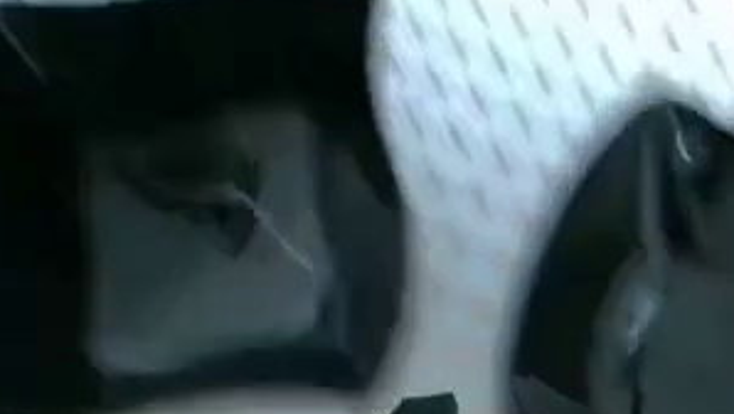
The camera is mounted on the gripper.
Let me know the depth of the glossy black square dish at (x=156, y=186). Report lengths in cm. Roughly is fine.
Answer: 18 centimeters
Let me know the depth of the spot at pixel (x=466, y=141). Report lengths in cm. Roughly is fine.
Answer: 19 centimeters
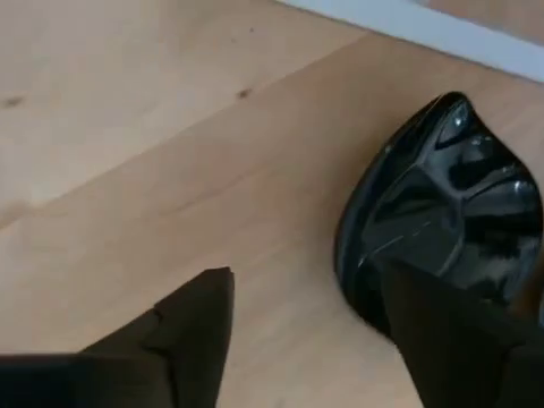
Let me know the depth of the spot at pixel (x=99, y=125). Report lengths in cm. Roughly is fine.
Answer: 14 centimeters
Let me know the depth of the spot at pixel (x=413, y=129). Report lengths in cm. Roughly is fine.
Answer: 13 centimeters
